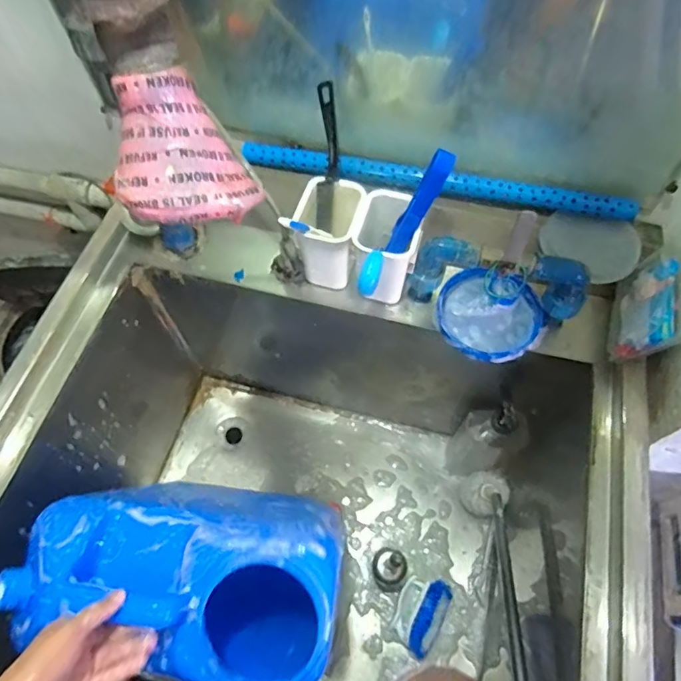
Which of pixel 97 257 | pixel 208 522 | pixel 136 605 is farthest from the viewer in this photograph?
pixel 97 257

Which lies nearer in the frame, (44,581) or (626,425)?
(44,581)

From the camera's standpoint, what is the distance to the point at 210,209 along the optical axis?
0.719ft

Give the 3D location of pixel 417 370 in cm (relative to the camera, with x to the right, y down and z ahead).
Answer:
(14.9, 5.7, 97.1)

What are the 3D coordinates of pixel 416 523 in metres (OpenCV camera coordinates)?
(0.133, 0.321, 0.885)

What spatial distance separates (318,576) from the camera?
1.584 ft

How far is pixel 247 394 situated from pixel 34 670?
64.4 centimetres

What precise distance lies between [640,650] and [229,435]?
2.335 ft

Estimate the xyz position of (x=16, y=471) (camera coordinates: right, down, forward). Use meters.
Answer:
(-0.360, 0.145, 0.560)

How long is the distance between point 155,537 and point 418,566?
48.5cm

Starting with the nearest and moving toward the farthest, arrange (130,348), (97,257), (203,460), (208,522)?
(208,522)
(97,257)
(130,348)
(203,460)

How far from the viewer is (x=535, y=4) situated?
90.2 cm

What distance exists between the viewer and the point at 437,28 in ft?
3.062

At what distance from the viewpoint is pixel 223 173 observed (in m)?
0.223

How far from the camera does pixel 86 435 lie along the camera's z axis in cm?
67.6

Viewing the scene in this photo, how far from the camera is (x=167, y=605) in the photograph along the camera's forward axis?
46.7 cm

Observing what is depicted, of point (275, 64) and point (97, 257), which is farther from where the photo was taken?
point (97, 257)

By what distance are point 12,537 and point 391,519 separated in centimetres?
56.7

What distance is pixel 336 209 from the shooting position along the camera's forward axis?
620mm

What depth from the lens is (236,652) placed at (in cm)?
59.3

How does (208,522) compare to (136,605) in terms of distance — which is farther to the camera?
(208,522)

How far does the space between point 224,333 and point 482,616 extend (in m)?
0.703

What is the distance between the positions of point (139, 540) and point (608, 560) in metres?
0.476
